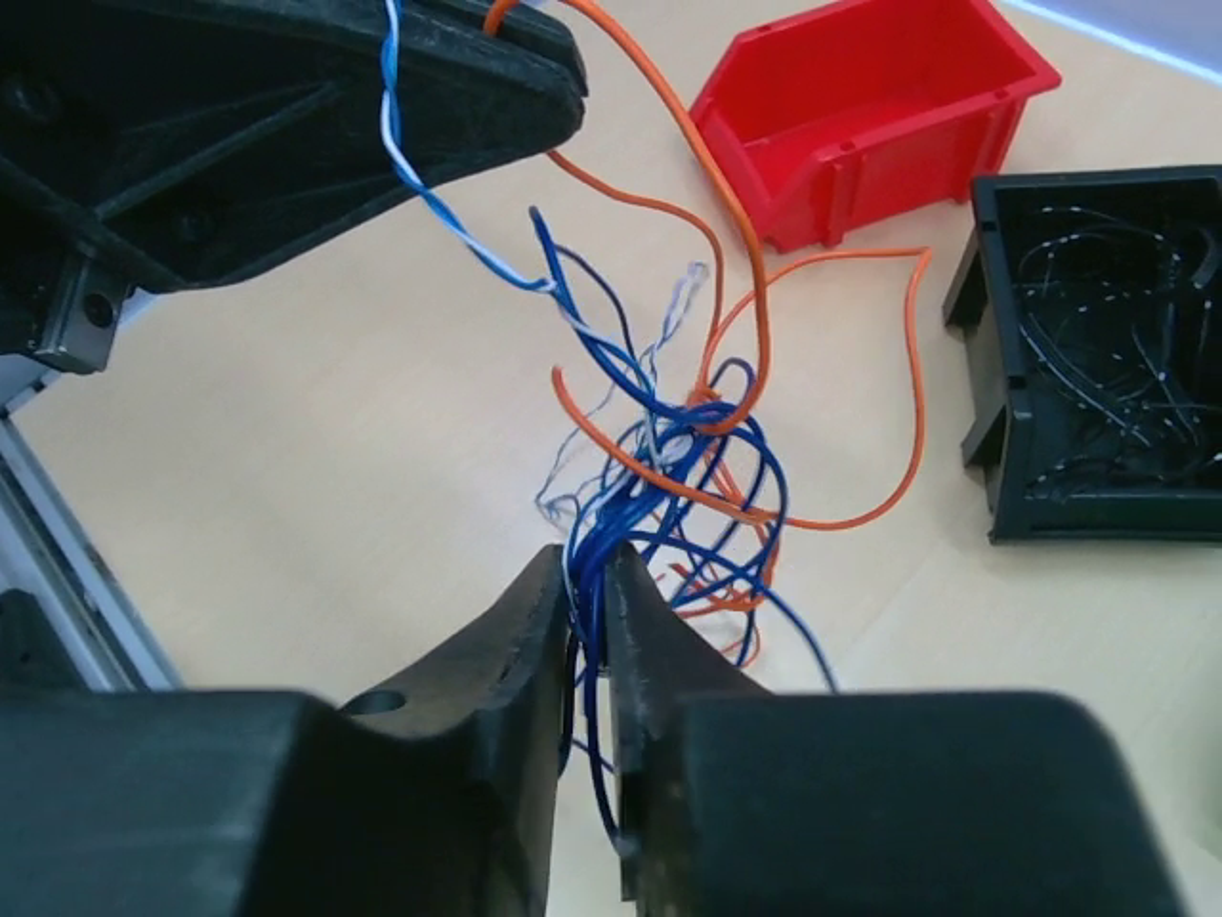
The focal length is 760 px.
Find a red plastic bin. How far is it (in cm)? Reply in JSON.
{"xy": [850, 113], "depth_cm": 50.9}
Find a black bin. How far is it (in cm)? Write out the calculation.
Pixel: (1083, 304)
Endpoints: (1083, 174), (1083, 537)
Size in pixels = 537 - 174 = 363 px
Actual size: about 17.9 cm
Depth = focal length * actual size / size in pixels = 760 * 17.9 / 363 = 37.5 cm
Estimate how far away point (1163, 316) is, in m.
0.371
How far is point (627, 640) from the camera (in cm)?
9.4
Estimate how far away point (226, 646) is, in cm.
41.6
